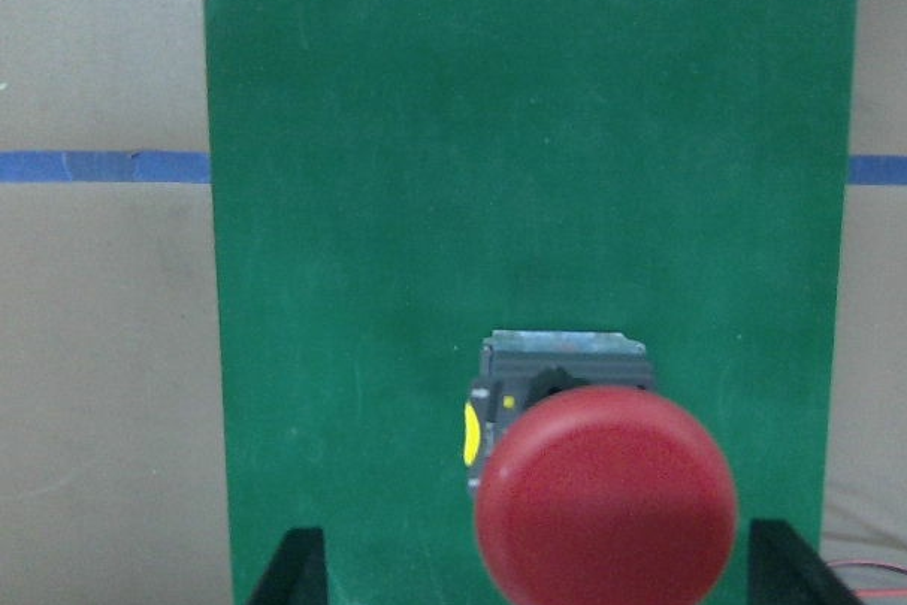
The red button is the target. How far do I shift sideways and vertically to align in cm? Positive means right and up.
+1.1, +2.1
